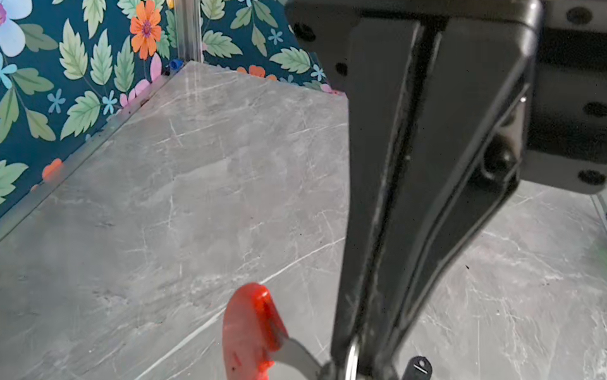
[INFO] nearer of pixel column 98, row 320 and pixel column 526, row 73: pixel column 526, row 73
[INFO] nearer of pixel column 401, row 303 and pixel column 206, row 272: pixel column 401, row 303
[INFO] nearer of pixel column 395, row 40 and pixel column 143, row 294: pixel column 395, row 40
